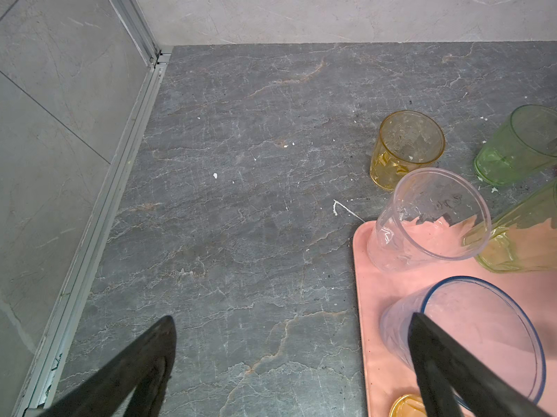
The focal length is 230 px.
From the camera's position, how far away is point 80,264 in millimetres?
402

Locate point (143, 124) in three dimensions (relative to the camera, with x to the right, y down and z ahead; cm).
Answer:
(-25.5, -15.2, 45.6)

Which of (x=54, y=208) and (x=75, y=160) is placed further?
(x=75, y=160)

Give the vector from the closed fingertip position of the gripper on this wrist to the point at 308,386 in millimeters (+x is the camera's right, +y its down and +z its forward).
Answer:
(31, 147, 183)

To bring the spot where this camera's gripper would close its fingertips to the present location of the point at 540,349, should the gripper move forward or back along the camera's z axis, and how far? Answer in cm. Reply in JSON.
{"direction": "forward", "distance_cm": 5.9}

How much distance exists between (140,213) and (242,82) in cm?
30.4

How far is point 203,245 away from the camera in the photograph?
0.354m

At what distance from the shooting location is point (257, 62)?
1.630 ft

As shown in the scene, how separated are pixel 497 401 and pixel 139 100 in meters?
0.659

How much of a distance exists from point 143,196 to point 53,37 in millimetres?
255

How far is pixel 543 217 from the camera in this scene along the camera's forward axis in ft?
0.685

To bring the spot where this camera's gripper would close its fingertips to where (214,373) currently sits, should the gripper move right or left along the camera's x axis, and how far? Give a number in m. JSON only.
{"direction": "left", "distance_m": 0.080}

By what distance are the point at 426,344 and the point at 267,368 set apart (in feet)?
0.844

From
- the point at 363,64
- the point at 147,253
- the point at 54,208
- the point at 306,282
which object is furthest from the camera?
the point at 363,64

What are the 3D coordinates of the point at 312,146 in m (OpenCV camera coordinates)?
(0.061, -0.104, 0.405)

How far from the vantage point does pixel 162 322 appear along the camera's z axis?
3.74 inches

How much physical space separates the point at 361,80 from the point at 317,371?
1.557ft

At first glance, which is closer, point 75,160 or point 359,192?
point 359,192

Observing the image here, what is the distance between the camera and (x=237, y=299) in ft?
1.055

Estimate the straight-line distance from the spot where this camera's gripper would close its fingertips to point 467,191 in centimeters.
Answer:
21.2

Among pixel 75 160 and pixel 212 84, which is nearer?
pixel 75 160

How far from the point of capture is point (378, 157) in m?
0.318

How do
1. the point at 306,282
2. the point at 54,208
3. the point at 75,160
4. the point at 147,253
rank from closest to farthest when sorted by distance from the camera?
the point at 306,282, the point at 147,253, the point at 54,208, the point at 75,160

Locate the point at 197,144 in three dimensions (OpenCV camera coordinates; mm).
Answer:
(-144, -110, 426)

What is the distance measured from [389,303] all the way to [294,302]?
0.123 meters

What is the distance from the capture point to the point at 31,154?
0.347 m

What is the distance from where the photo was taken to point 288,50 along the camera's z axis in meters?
0.506
